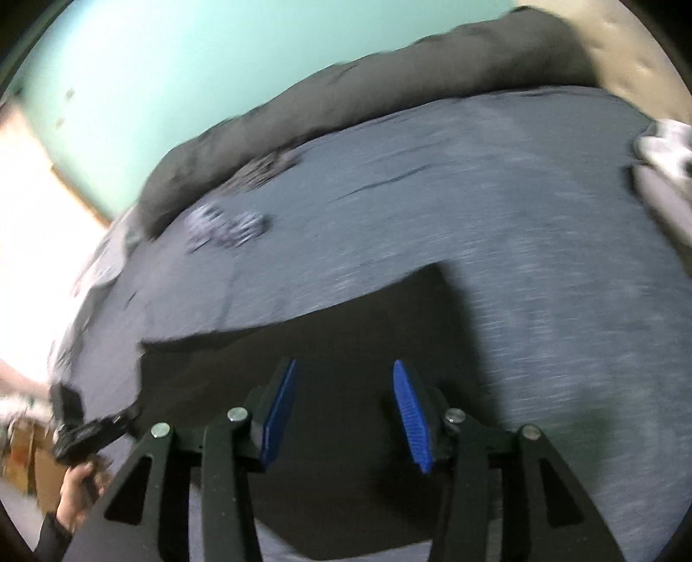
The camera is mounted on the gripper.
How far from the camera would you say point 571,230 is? 20.1 centimeters
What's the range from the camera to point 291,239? 39.5 centimeters
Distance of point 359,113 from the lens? 58.6 centimeters
